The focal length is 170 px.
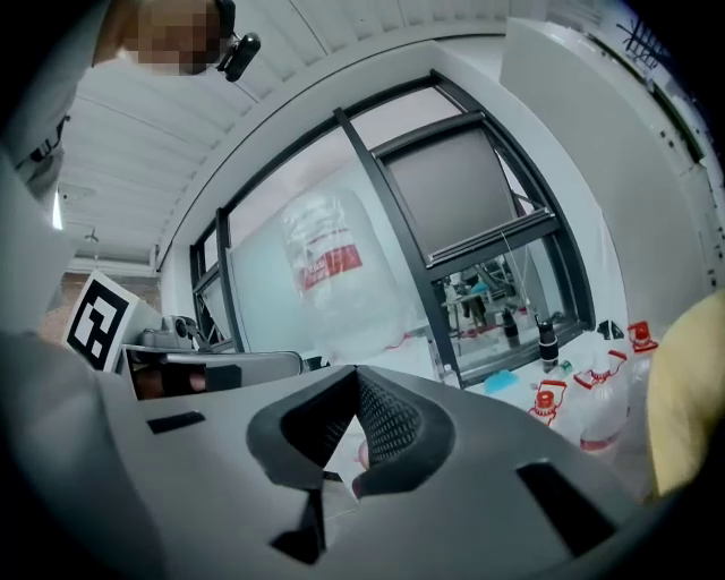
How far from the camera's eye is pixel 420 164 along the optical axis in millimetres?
951

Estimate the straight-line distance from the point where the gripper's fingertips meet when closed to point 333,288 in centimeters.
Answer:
27.1

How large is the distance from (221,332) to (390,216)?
226.3cm

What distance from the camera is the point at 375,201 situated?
1.017 metres

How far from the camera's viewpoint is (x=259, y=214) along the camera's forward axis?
1.421 metres

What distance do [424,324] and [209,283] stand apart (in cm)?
241.2

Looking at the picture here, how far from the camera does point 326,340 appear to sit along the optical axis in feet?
1.308

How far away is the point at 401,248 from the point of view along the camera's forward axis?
876 millimetres

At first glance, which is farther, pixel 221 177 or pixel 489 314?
pixel 221 177

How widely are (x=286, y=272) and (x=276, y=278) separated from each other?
110 millimetres

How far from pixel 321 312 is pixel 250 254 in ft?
4.795

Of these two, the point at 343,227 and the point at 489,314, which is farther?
the point at 489,314

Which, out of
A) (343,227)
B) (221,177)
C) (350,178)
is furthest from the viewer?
(221,177)

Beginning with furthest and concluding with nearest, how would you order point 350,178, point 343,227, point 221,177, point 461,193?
1. point 221,177
2. point 350,178
3. point 461,193
4. point 343,227

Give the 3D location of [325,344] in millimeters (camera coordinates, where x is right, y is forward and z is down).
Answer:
(-89, 407, 150)

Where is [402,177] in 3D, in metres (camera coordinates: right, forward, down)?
(0.268, 0.990, -0.699)

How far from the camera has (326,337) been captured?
39.4 cm

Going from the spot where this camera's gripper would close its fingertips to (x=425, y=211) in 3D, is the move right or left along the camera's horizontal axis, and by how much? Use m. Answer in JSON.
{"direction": "right", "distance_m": 0.401}

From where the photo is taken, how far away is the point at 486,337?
1.088 meters

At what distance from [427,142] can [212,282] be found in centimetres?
260.5

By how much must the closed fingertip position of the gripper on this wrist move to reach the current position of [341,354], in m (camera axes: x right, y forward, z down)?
(-0.041, 0.287, 0.114)

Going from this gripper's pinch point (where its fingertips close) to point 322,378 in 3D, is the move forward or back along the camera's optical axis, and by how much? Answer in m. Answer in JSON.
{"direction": "back", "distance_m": 0.021}

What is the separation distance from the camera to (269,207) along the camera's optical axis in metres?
1.377

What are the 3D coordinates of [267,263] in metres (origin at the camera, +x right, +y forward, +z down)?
(-0.796, 1.344, -0.181)

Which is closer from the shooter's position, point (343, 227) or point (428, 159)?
point (343, 227)

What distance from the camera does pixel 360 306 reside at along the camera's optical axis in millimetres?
367

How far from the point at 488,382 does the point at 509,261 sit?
84.9 centimetres
